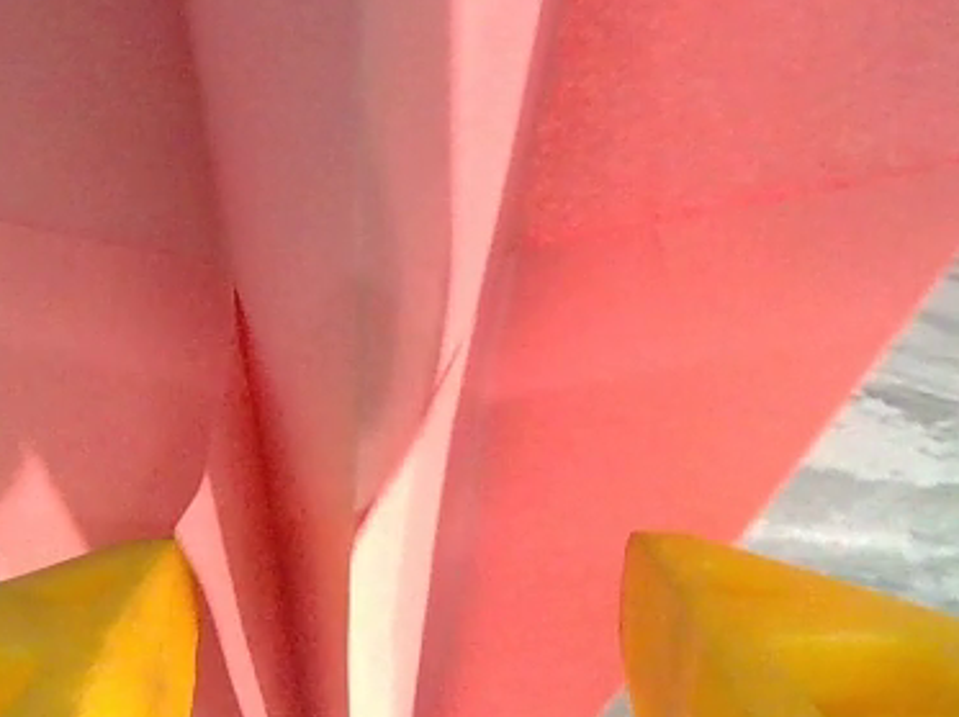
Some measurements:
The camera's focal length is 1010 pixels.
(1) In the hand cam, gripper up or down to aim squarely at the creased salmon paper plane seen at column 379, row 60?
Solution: up
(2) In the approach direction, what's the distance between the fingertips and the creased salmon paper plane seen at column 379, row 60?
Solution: about 2.3 cm
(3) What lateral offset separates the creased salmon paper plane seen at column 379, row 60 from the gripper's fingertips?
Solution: 0.3 cm to the left
